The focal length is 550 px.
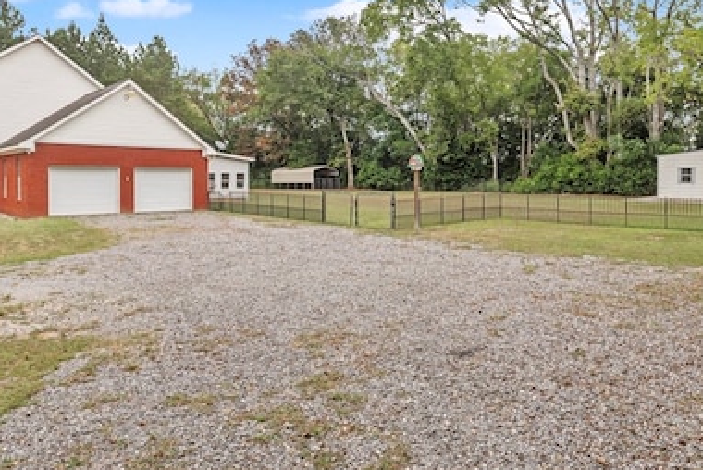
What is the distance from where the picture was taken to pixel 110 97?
21200 mm

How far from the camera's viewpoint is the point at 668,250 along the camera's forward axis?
1212 cm

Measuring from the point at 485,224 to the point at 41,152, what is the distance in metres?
15.9

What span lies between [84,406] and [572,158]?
113 feet

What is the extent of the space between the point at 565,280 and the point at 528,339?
11.8 ft

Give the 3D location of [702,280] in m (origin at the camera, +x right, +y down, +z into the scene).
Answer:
(5.90, 0.74, 8.98)

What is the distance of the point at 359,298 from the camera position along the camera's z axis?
8115mm

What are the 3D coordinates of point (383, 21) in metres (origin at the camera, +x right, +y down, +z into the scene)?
(2.42, -15.73, 38.60)

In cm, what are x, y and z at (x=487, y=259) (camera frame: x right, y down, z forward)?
(289, 49, 1149)

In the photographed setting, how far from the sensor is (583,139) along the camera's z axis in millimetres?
33953

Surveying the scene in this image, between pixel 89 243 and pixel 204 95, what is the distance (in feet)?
154

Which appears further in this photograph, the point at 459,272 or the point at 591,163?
the point at 591,163

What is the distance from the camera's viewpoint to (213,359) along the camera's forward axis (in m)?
5.66

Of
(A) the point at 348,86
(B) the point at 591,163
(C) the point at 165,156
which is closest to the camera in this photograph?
(C) the point at 165,156

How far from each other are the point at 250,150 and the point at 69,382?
5182cm

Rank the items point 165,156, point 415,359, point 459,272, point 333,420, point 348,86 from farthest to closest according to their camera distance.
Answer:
point 348,86 > point 165,156 > point 459,272 > point 415,359 > point 333,420

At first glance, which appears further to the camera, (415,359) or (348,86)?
(348,86)

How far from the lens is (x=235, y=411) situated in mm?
4466

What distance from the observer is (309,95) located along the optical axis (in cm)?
4854

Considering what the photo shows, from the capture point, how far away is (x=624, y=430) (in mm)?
3967

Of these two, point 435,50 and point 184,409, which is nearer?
point 184,409

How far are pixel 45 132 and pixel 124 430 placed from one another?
61.9ft

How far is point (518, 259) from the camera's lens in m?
11.4
